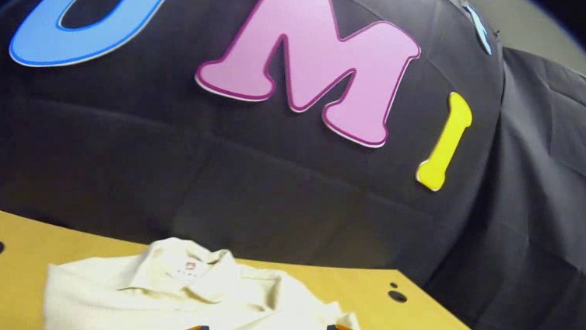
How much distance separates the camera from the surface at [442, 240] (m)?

0.688 metres

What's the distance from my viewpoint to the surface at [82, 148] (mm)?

286 millimetres

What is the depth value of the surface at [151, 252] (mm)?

343 millimetres

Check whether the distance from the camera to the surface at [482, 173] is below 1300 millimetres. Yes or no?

Yes

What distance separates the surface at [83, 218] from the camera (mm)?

316 millimetres

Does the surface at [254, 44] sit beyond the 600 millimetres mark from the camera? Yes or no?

No

